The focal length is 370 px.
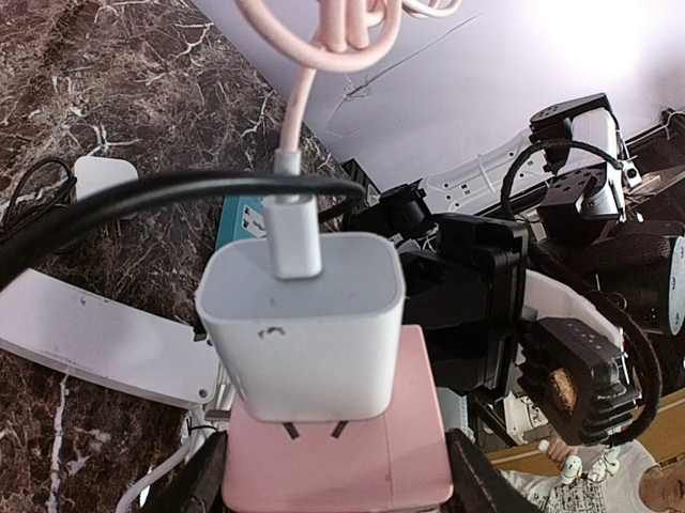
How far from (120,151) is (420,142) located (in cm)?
60.8

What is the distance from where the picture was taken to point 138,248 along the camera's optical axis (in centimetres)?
29.2

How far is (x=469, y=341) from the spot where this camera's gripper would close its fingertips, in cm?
10.3

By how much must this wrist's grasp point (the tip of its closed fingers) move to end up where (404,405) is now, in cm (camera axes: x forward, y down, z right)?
(0.4, -1.3, 1.7)

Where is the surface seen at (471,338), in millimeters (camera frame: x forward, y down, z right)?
(170, 39, 68)

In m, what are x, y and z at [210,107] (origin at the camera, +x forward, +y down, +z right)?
(0.451, -0.205, -0.166)

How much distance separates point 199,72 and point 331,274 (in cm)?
50.2

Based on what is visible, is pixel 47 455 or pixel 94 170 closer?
pixel 47 455

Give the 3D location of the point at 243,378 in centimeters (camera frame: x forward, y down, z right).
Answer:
(8.4, 2.9, -2.2)

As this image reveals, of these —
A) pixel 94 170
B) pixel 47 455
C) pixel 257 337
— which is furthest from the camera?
pixel 94 170

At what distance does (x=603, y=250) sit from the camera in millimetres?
175

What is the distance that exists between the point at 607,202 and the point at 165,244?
1.208ft

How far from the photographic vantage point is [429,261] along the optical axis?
0.626 ft

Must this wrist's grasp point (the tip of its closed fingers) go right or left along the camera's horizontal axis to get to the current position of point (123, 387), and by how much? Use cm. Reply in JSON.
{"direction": "left", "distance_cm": 14.5}

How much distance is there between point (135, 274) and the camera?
280 mm

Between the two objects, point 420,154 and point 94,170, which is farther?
point 420,154

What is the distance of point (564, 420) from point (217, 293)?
127 mm

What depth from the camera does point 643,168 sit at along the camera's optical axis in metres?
0.62

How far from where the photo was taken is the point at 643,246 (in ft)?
0.49

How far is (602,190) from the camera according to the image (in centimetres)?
21.3

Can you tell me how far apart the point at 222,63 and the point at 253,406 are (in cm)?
57.3

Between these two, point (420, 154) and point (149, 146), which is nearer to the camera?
point (149, 146)

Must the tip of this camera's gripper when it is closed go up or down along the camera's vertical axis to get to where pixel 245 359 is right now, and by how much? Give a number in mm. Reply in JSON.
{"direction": "up", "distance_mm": 31}

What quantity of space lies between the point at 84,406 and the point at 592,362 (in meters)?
0.29

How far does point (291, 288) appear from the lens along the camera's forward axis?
0.261ft

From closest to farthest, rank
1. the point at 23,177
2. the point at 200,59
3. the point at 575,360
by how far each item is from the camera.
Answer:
the point at 575,360
the point at 23,177
the point at 200,59

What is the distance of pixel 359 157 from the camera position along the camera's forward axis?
31.13 inches
